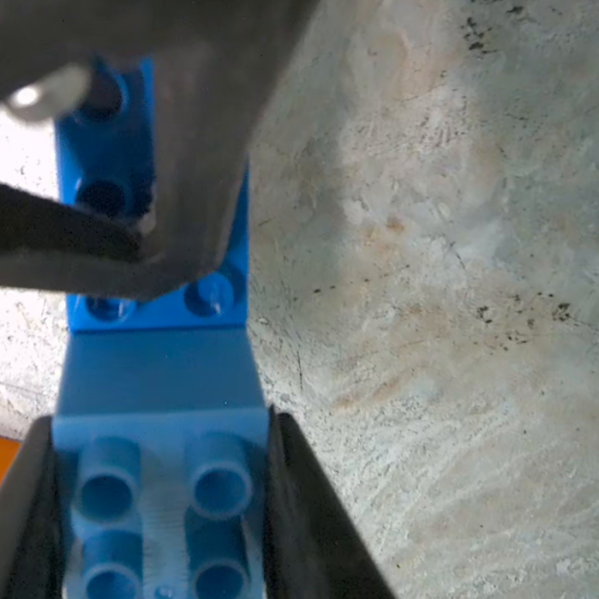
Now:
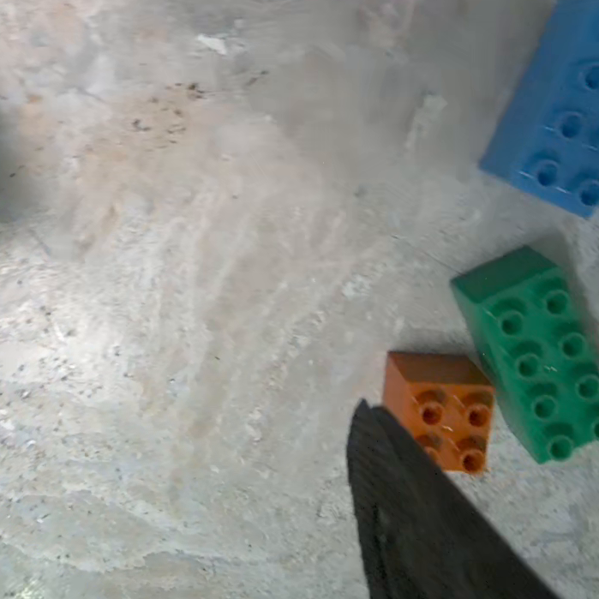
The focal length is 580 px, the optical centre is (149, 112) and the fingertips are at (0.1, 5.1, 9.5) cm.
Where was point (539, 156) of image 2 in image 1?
out of view
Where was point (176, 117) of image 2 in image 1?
[525, 327]
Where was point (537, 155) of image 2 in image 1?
out of view
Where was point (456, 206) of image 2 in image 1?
out of view
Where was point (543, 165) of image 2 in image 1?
out of view
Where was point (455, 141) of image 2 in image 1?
out of view
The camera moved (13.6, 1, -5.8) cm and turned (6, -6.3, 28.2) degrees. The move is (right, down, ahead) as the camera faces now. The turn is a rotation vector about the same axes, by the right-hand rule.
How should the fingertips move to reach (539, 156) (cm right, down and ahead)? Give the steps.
Same point in image 1: out of view, so can't triangulate
Depth by eye ≈ 19.0 cm
Right of the camera = (x - centre x) × depth / focal length = (539 - 149) × 19.0 / 580 = 12.8 cm
Down from the camera = (y - centre y) × depth / focal length = (156 - 112) × 19.0 / 580 = 1.4 cm
Offset = (right, down, depth) - fingertips = (12.8, 1.4, 19.0) - (0.1, 5.1, 9.5) = (12.7, -3.7, 9.5) cm
Would the fingertips close on that exact spot? no
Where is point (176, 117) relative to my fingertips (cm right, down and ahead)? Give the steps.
Same point in image 1: (525, 327)
Lens distortion: small
With the camera's turn undone = (525, 327) rotated by (-6, 6.3, -28.2) degrees = (716, 170)
Parallax in x = 716 - 176 = 540 px
Pixels from centre = 716 - 149 = 567 px
Depth = (focal length × move right - pixels from centre × move ahead) / parallax = (580 × 13.6 - 567 × (-5.8)) / 540 = (7888 - (-3288.6)) / 540 = 11176.6 / 540 = 20.7 cm
Right of the camera = (x - centre x) × depth / focal length = (176 - 149) × 20.7 / 580 = 1.0 cm
Down from the camera = (y - centre y) × depth / focal length = (117 - 112) × 20.7 / 580 = 0.2 cm
Offset = (right, down, depth) - fingertips = (1.0, 0.2, 20.7) - (0.1, 5.1, 9.5) = (0.9, -4.9, 11.2) cm
Would the fingertips close on that exact spot? no
